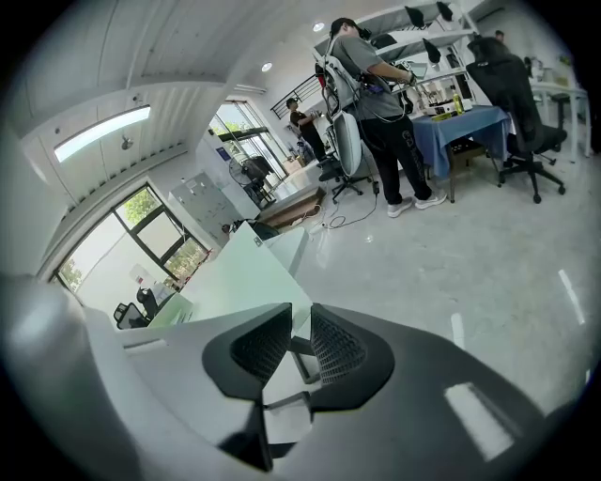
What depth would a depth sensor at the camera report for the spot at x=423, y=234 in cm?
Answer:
approximately 88 centimeters
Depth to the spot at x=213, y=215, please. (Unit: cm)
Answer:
approximately 261 centimeters
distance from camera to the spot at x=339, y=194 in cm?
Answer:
approximately 219 centimeters
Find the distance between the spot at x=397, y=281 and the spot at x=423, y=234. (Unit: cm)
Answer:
approximately 43 centimeters
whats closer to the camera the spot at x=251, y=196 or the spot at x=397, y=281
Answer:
the spot at x=397, y=281
